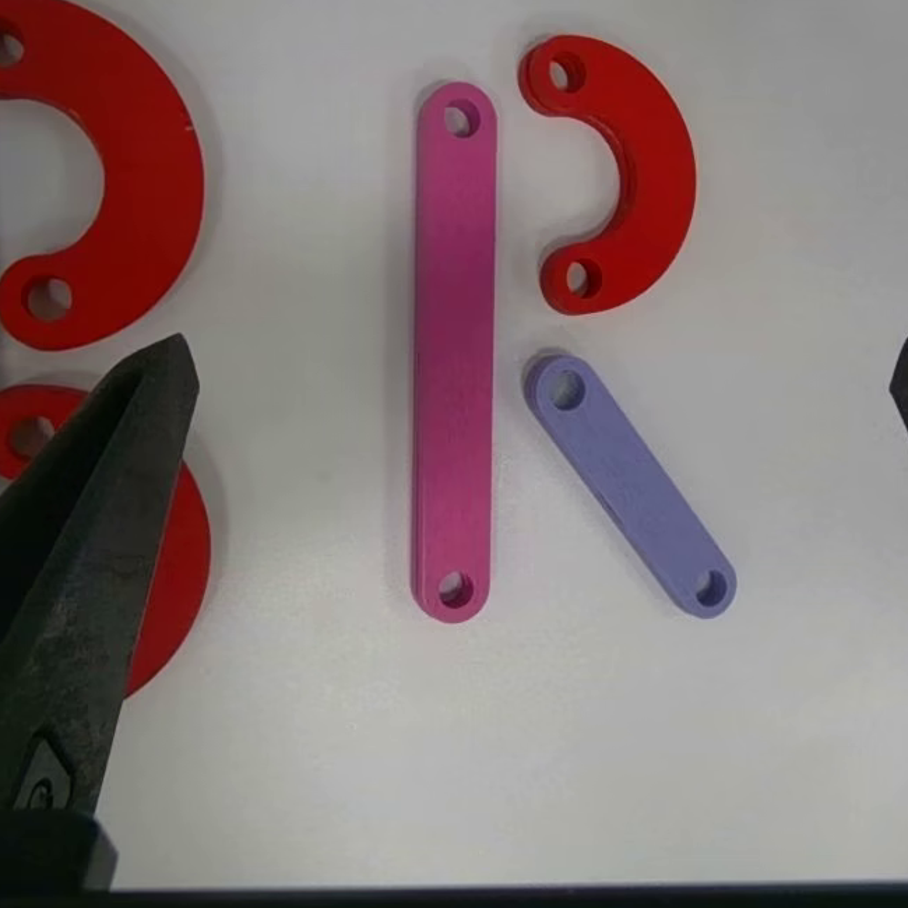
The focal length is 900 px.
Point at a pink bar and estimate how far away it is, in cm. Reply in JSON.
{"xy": [456, 148], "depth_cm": 21.4}
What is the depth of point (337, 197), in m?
0.211
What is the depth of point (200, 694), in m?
0.207
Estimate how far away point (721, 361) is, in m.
0.252
